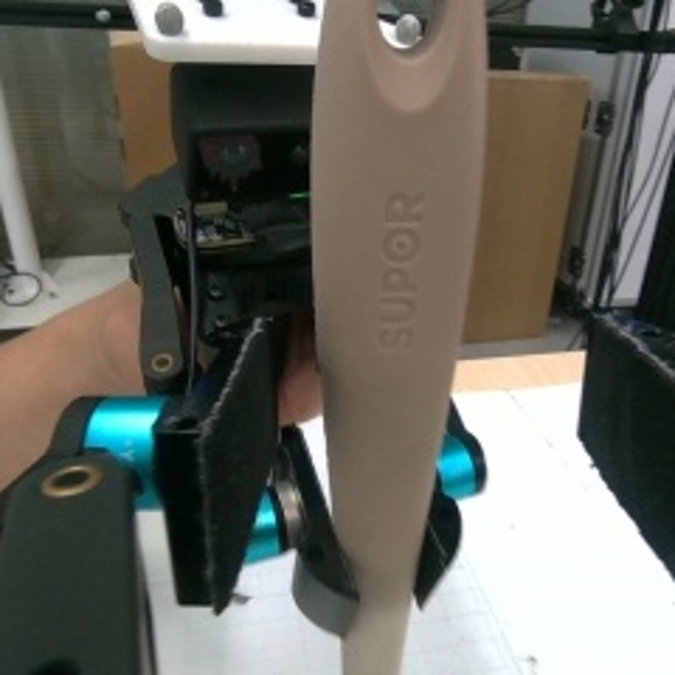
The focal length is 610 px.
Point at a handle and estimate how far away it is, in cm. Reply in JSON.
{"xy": [392, 282], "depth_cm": 8.2}
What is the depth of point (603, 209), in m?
2.067
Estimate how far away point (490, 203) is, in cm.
193.9
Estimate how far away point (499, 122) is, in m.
1.830
